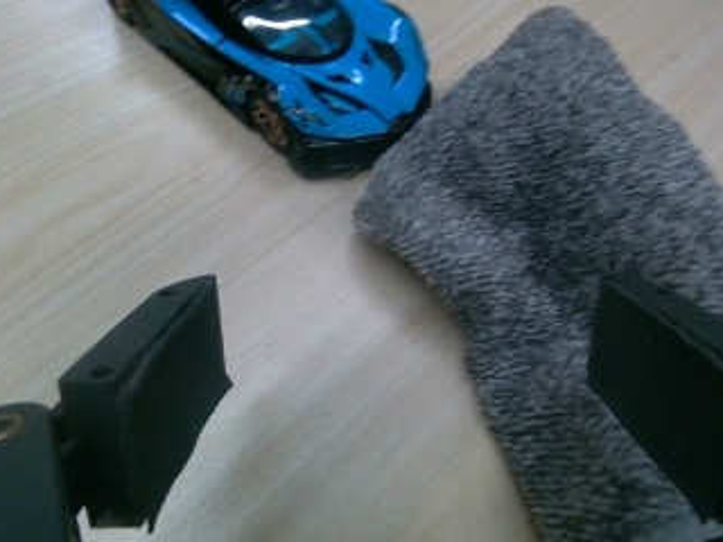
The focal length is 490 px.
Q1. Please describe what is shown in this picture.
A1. A blue toy car and a fluffy grey cloth rest on a pale, wood-grained surface.

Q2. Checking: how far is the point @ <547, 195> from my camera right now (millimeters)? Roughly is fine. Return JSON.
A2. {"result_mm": 140}

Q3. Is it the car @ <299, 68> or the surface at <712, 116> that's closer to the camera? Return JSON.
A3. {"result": "car @ <299, 68>"}

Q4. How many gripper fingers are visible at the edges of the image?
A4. Two

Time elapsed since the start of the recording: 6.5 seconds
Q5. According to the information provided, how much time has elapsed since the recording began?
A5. The elapsed time is 6.5 seconds.

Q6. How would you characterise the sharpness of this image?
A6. Slightly blurry

